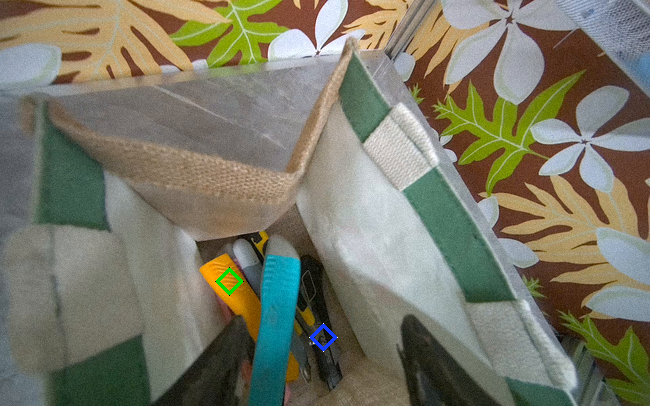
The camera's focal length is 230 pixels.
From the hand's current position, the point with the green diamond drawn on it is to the left.
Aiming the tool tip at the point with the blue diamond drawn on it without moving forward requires 0.0 centimetres to the right and 18.1 centimetres down.
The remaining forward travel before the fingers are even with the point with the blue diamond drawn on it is 11.7 centimetres.
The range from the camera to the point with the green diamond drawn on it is 23.4 centimetres.
